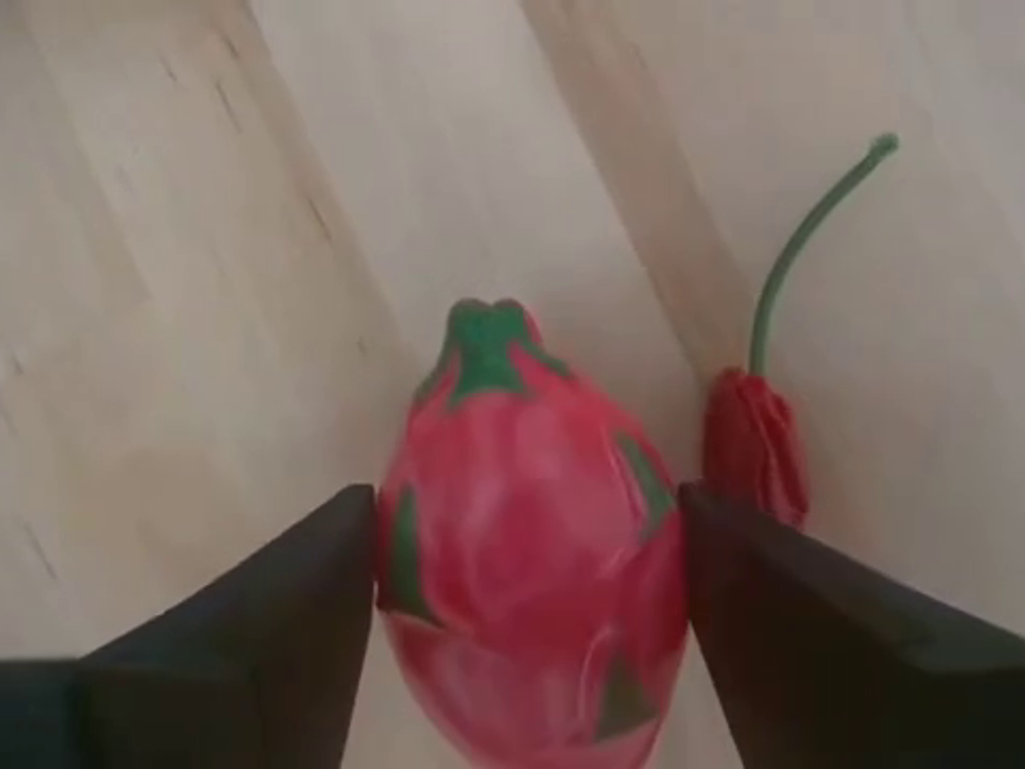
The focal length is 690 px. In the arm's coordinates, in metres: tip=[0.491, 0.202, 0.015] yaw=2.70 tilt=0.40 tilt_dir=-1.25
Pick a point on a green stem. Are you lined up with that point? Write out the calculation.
Green stem: pixel (763, 325)
Going straight down, the gripper lands at: (534, 508)
Gap right in the image ≈ 0.035 m
Gap up in the image ≈ 0.029 m
Image right, in the arm's axes = (cos(yaw), sin(yaw)) = (cos(2.70), sin(2.70)) = (-0.904, 0.427)
Image up, in the arm's axes = (-sin(yaw), cos(yaw)) = (-0.427, -0.904)
Move = gap right * image right + gap up * image up = 0.035 * (-0.904, 0.427) + 0.029 * (-0.427, -0.904) = (-0.044, -0.011) m
Goal = tip + move = (0.491, 0.202) + (-0.044, -0.011) = (0.447, 0.191) m
Distance to move = sqrt((-0.044)^2 + (-0.011)^2) = 0.045 m
Lined up (within 0.02 m)? 0.045 >= 0.02, so no
